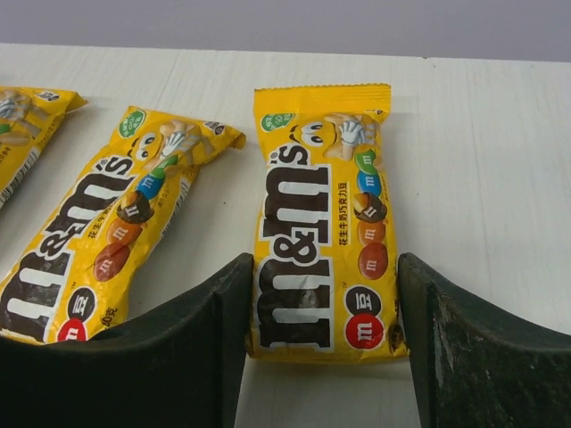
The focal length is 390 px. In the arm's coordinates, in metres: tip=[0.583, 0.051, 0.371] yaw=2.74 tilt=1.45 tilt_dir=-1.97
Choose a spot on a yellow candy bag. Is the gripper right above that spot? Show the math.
Yellow candy bag: at (325, 283)
Where the gripper would land: (326, 259)
Error right in the image ~ 0.001 m
Error up in the image ~ -0.017 m
Image right, in the arm's axes = (cos(yaw), sin(yaw)) = (cos(2.74), sin(2.74)) = (-0.920, 0.391)
Image up, in the arm's axes = (-sin(yaw), cos(yaw)) = (-0.391, -0.920)
Move = error right * image right + error up * image up = 0.001 * (-0.920, 0.391) + (-0.017) * (-0.391, -0.920) = (0.006, 0.016) m
Target = tip + move = (0.583, 0.051) + (0.006, 0.016) = (0.589, 0.067) m
Length of the move = sqrt(0.006**2 + 0.016**2) = 0.017 m
Lined up (within 0.02 m)? 0.017 < 0.02, so yes
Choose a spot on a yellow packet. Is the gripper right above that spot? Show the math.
Yellow packet: at (57, 300)
Where the gripper would land: (326, 259)
Error right in the image ~ -0.094 m
Error up in the image ~ -0.019 m
Image right, in the arm's axes = (cos(yaw), sin(yaw)) = (cos(2.74), sin(2.74)) = (-0.920, 0.391)
Image up, in the arm's axes = (-sin(yaw), cos(yaw)) = (-0.391, -0.920)
Move = error right * image right + error up * image up = -0.094 * (-0.920, 0.391) + (-0.019) * (-0.391, -0.920) = (0.094, -0.019) m
Target = tip + move = (0.583, 0.051) + (0.094, -0.019) = (0.677, 0.032) m
Length of the move = sqrt(0.094**2 + (-0.019)**2) = 0.096 m
Lined up (within 0.02 m)? 0.096 >= 0.02, so no
